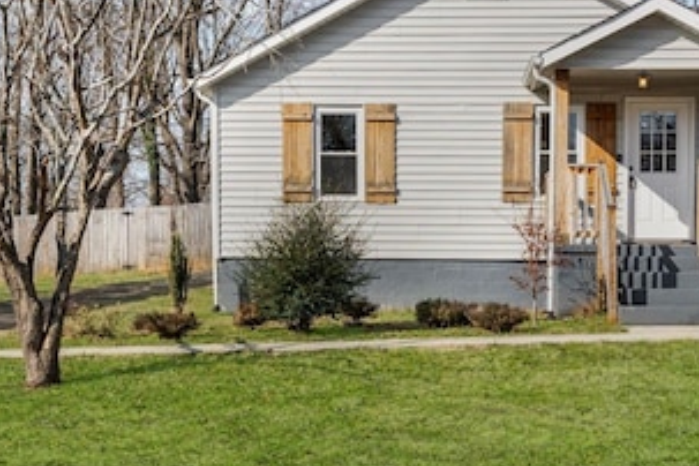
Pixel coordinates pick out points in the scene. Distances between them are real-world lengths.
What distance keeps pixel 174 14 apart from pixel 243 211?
6172 millimetres

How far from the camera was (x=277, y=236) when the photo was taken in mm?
13930

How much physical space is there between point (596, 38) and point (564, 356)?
4.43 metres

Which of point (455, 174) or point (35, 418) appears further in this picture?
point (455, 174)

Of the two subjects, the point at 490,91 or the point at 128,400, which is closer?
the point at 128,400

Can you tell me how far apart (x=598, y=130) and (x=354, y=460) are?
378 inches

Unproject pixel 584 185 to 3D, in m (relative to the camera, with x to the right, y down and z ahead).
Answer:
(3.33, -0.66, 14.94)

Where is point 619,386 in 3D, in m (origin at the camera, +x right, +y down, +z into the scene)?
(2.37, 1.35, 9.35)

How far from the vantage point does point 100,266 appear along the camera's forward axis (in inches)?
1114

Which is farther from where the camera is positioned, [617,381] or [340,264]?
[340,264]

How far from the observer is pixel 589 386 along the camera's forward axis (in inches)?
370

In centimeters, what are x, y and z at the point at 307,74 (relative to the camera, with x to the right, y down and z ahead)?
(-61, -235, 1592)

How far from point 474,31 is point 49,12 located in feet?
22.9

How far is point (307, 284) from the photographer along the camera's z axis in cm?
1347

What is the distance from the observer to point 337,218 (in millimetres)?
14744

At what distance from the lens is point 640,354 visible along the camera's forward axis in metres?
10.8

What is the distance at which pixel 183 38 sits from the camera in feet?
100

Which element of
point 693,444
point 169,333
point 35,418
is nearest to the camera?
point 693,444

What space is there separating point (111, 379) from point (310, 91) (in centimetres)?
665

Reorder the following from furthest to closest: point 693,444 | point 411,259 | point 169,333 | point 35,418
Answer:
point 411,259 → point 169,333 → point 35,418 → point 693,444

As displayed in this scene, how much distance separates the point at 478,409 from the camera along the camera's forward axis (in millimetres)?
8723

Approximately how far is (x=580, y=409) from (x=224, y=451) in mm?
2849

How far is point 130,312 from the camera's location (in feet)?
54.6
